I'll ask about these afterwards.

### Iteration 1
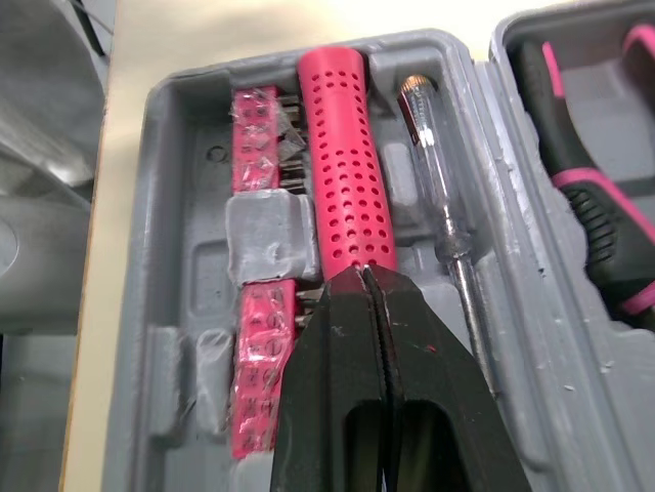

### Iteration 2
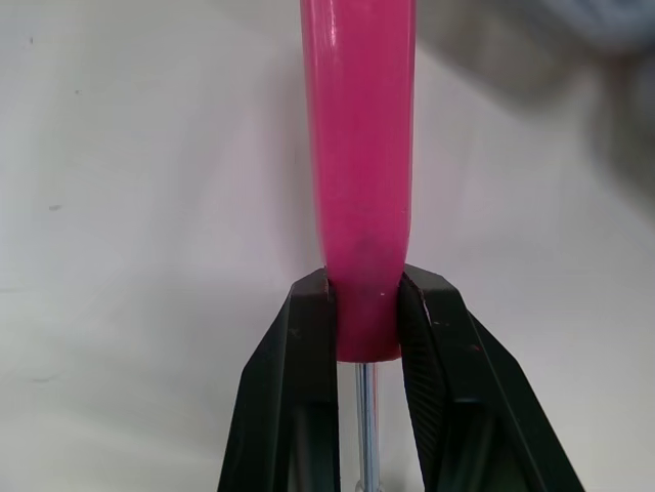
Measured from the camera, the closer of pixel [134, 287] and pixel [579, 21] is pixel [579, 21].
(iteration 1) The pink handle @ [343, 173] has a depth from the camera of 12.5 centimeters.
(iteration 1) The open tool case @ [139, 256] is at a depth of 12.9 centimeters.
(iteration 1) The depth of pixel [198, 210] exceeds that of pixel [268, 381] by 4.0 centimeters.
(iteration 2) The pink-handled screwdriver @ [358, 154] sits 7.7 centimeters from the camera.
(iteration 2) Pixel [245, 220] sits 10.2 centimeters from the camera.
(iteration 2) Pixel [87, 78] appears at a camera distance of 9.3 centimeters.
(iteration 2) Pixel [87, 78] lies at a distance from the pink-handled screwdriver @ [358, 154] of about 6.8 centimeters.
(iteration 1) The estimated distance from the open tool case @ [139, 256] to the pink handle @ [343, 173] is 7.1 centimeters.
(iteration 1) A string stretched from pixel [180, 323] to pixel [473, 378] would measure 9.6 centimeters.
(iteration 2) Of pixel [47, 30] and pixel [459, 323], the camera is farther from pixel [47, 30].
